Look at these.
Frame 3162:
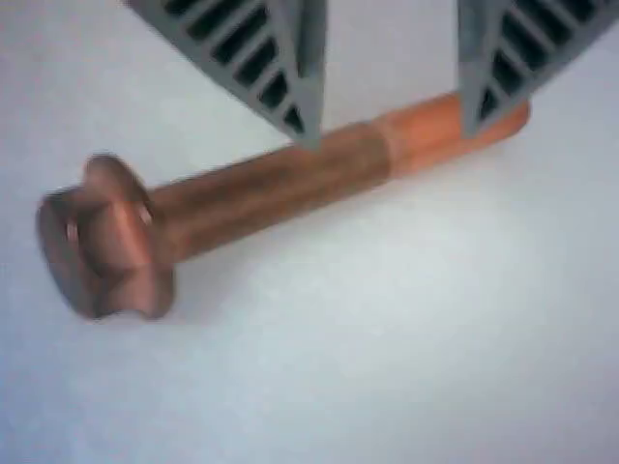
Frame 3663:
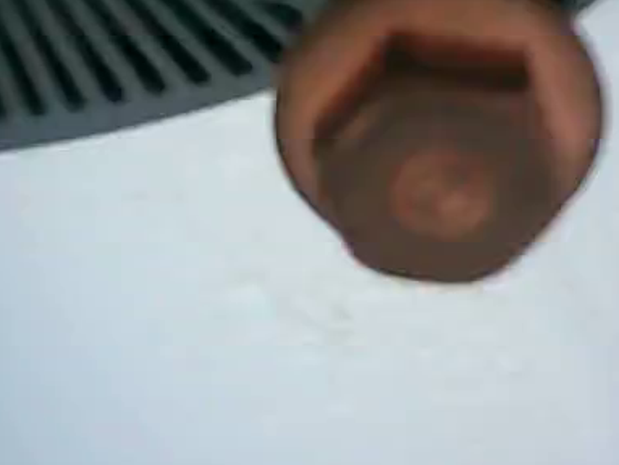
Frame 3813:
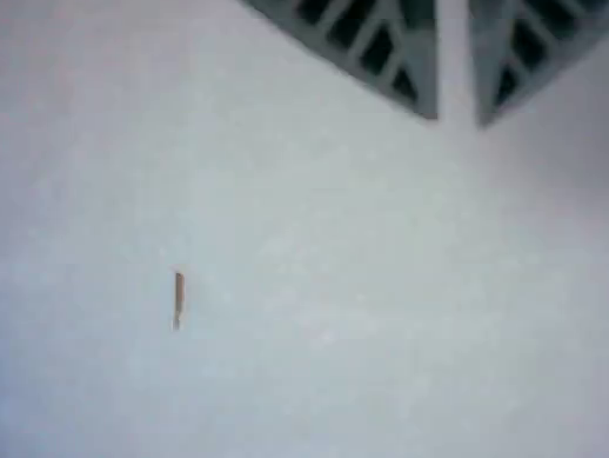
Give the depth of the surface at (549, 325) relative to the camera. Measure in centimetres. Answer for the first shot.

The surface at (549, 325) sits 14.2 cm from the camera.

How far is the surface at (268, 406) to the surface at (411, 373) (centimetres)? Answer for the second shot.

The actual distance between the surface at (268, 406) and the surface at (411, 373) is close to 6.0 cm.

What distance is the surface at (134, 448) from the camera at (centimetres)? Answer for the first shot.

Seen from the camera, the surface at (134, 448) lies at a depth of 20.7 cm.

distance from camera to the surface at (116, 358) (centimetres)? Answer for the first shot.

The surface at (116, 358) sits 18.7 cm from the camera.

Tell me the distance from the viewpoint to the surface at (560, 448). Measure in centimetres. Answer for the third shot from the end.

The distance between the lens and the surface at (560, 448) is 15.9 cm.

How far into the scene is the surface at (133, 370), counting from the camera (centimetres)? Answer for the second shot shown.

The distance from the camera to the surface at (133, 370) is 23.9 cm.

